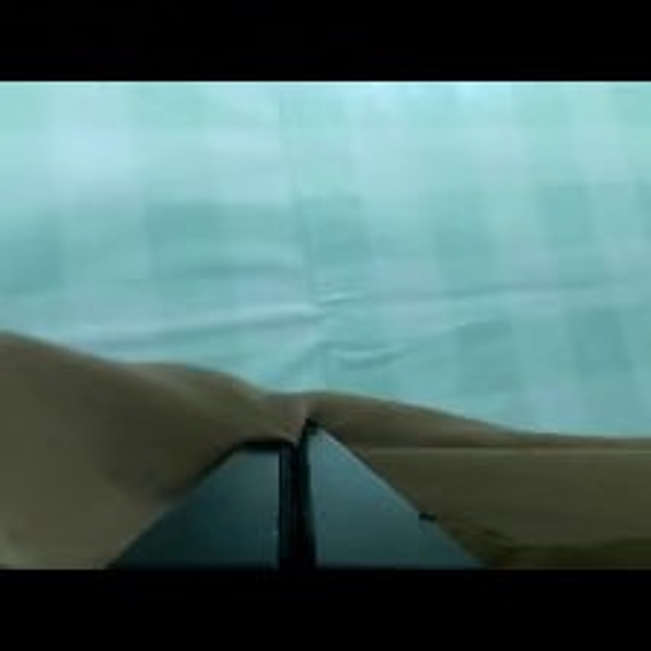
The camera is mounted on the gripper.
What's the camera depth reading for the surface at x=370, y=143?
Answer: 0.361 meters
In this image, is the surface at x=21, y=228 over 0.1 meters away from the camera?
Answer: yes
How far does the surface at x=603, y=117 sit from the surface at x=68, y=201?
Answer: 0.310 meters
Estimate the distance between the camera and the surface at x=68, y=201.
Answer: 0.308 meters
